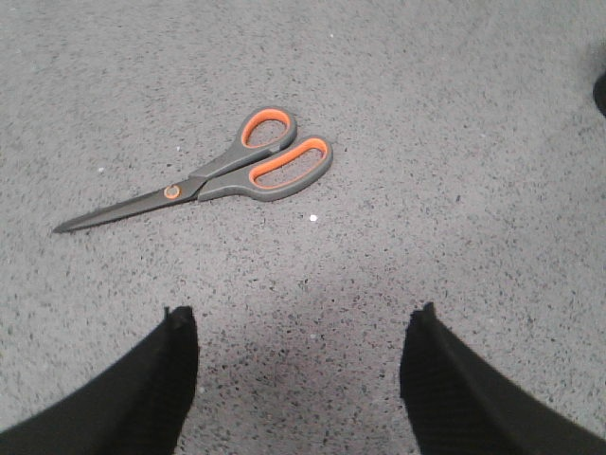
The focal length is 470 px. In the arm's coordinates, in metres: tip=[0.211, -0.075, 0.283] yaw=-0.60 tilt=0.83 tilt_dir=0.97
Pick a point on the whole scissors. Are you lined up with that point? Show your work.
Whole scissors: pixel (219, 172)
Going straight down, the gripper lands at: (288, 403)
Gap right in the picture ≈ -0.056 m
Gap up in the picture ≈ 0.152 m
Picture right, in the arm's axes = (cos(yaw), sin(yaw)) = (cos(-0.60), sin(-0.60)) = (0.825, -0.565)
Picture up, in the arm's axes = (-sin(yaw), cos(yaw)) = (0.565, 0.825)
Move = gap right × picture right + gap up × picture up = -0.056 × (0.825, -0.565) + 0.152 × (0.565, 0.825) = (0.040, 0.157) m
New position = tip + move = (0.211, -0.075) + (0.040, 0.157) = (0.251, 0.082) m
Length of the move = √(0.040² + 0.157²) = 0.162 m
Lined up (within 0.02 m)? 0.162 ≥ 0.02, so no
